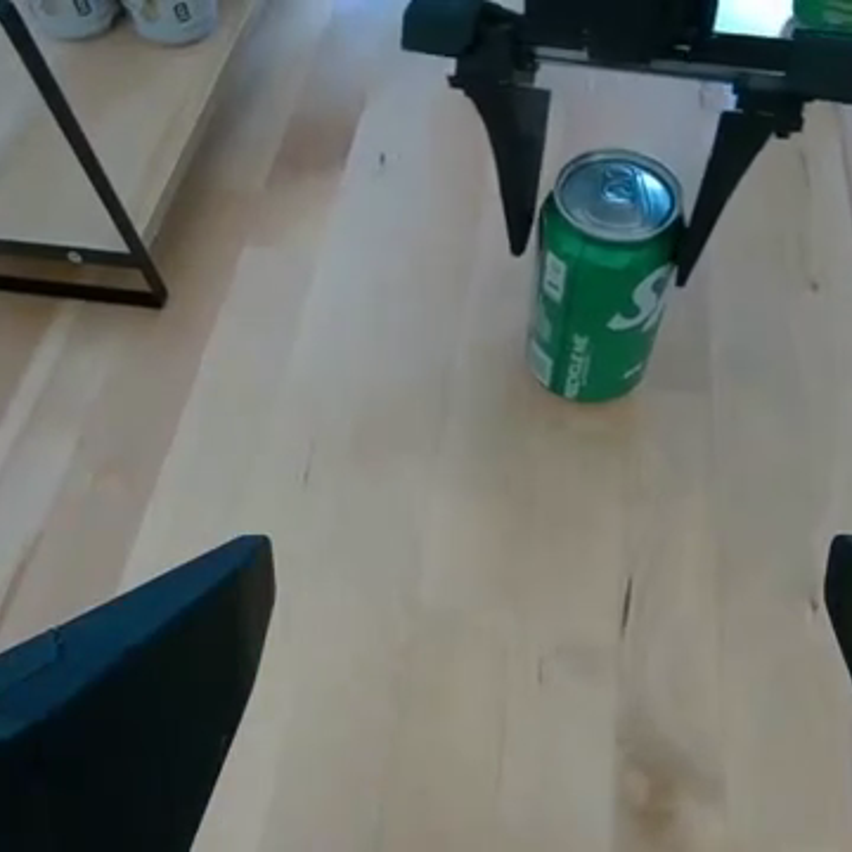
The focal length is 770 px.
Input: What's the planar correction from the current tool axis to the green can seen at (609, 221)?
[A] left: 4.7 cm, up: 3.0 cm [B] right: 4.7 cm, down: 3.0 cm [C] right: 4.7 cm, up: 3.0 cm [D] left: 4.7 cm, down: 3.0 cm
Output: C
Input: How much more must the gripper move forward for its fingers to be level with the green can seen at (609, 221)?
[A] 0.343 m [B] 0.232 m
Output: B
